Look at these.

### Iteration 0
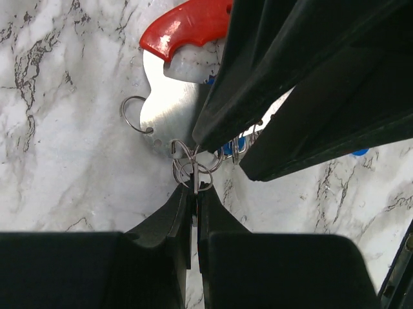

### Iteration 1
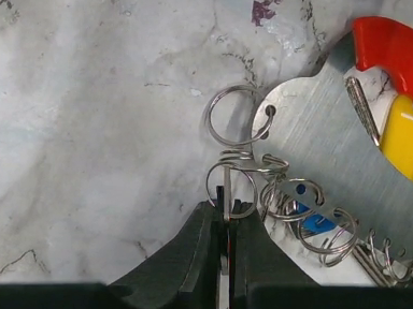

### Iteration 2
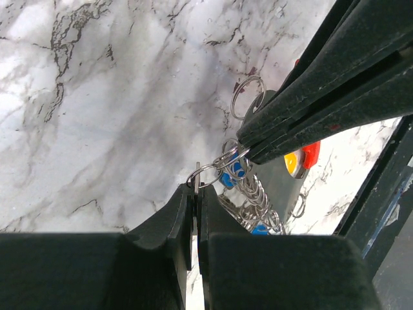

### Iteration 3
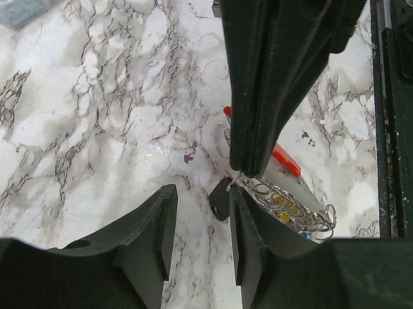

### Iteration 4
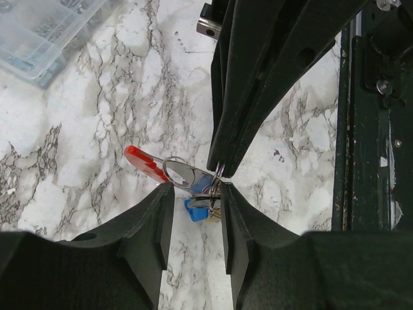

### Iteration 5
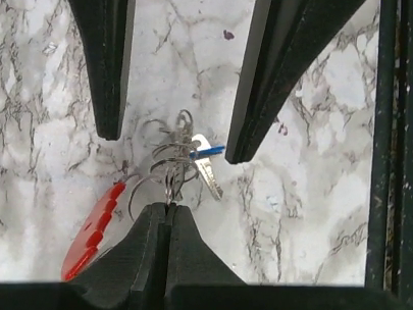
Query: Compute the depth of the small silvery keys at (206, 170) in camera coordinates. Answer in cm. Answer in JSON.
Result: {"answer_cm": 31}
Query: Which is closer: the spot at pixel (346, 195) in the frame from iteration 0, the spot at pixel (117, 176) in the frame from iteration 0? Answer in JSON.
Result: {"answer": "spot at pixel (117, 176) in the frame from iteration 0"}
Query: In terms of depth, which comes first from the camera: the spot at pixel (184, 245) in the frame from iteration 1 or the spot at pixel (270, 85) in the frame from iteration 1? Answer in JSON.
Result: {"answer": "spot at pixel (184, 245) in the frame from iteration 1"}
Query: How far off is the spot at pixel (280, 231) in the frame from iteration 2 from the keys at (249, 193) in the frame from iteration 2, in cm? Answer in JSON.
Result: {"answer_cm": 6}
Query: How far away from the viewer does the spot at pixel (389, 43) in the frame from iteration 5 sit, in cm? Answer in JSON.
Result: {"answer_cm": 38}
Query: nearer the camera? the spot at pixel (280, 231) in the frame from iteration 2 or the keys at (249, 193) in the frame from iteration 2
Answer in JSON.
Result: {"answer": "keys at (249, 193) in the frame from iteration 2"}
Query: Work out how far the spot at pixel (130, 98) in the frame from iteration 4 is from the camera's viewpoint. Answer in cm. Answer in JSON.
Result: {"answer_cm": 34}
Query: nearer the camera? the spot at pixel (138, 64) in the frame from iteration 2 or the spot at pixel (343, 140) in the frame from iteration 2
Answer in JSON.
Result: {"answer": "spot at pixel (138, 64) in the frame from iteration 2"}
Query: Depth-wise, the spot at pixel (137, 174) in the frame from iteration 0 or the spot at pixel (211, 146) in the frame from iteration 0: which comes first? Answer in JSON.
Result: {"answer": "spot at pixel (211, 146) in the frame from iteration 0"}
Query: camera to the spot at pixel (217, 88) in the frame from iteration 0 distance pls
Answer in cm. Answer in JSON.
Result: {"answer_cm": 9}
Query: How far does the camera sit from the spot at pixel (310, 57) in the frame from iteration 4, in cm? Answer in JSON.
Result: {"answer_cm": 11}
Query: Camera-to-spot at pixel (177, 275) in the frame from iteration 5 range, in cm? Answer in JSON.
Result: {"answer_cm": 8}
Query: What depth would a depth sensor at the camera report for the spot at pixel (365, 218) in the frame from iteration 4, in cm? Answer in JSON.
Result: {"answer_cm": 36}
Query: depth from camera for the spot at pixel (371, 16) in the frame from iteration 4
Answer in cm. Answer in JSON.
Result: {"answer_cm": 46}
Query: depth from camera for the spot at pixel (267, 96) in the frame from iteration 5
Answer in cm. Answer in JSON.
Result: {"answer_cm": 12}
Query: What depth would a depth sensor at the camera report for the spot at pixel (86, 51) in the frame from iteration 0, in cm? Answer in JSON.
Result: {"answer_cm": 14}
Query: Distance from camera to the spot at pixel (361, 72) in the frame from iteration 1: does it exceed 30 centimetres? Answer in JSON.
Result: {"answer": false}
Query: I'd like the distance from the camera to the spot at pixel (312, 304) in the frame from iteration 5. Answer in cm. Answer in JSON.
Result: {"answer_cm": 3}
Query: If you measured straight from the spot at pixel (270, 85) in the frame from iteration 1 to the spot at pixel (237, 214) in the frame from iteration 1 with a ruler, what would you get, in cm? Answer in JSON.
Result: {"answer_cm": 6}
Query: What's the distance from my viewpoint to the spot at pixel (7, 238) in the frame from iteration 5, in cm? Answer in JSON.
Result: {"answer_cm": 27}
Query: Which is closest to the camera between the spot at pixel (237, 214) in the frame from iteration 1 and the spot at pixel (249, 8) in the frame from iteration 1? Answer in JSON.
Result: {"answer": "spot at pixel (237, 214) in the frame from iteration 1"}
